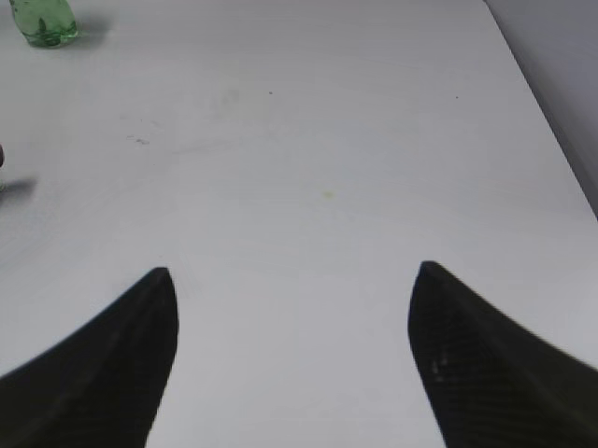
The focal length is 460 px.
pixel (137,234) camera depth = 36.8 cm
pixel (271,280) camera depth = 34.7 cm
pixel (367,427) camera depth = 28.8 cm
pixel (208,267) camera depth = 35.2 cm
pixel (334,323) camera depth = 32.9 cm
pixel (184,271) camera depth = 34.9 cm
